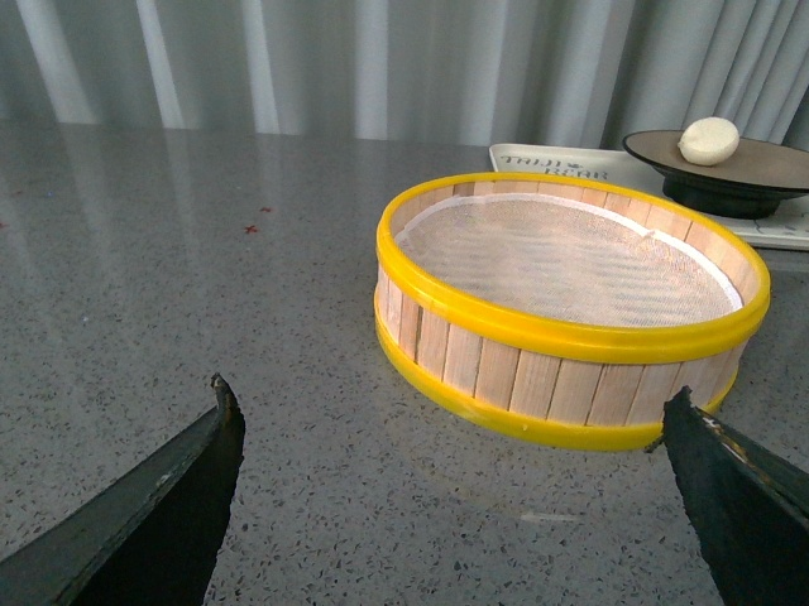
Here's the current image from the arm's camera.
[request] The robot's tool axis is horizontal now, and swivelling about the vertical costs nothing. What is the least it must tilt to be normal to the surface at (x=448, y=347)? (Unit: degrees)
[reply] ~1 degree
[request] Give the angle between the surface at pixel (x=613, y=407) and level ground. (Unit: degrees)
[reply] ~88 degrees
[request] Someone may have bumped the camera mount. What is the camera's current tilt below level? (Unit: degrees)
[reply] ~31 degrees
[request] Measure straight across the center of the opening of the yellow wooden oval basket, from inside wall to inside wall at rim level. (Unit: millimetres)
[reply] ~209 mm
